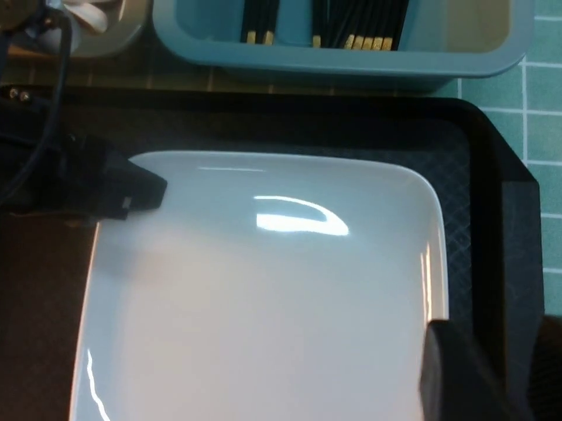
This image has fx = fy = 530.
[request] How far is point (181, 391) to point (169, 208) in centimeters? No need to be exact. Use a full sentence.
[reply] In the real scene, point (181, 391) and point (169, 208) are separated by 13 centimetres, point to point.
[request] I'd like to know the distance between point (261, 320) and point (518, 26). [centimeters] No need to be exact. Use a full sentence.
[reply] The segment joining point (261, 320) and point (518, 26) has a length of 25 centimetres.
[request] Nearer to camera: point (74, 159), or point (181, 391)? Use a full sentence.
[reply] From the camera's viewpoint, the closer of point (74, 159) and point (181, 391) is point (74, 159).
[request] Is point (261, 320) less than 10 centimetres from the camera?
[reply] no
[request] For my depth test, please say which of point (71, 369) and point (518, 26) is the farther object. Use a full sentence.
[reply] Comparing point (71, 369) with point (518, 26), the object at greater depth is point (71, 369).
